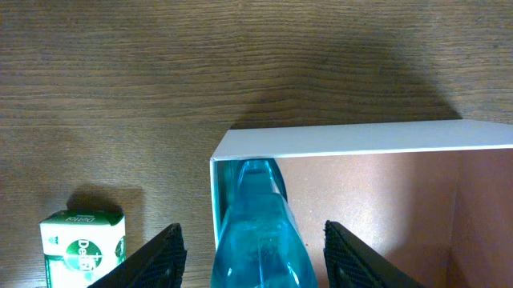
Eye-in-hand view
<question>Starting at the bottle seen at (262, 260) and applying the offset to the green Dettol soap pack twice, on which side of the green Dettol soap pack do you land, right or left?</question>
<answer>left</answer>
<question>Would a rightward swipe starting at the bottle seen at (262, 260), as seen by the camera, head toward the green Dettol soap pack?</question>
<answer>no</answer>
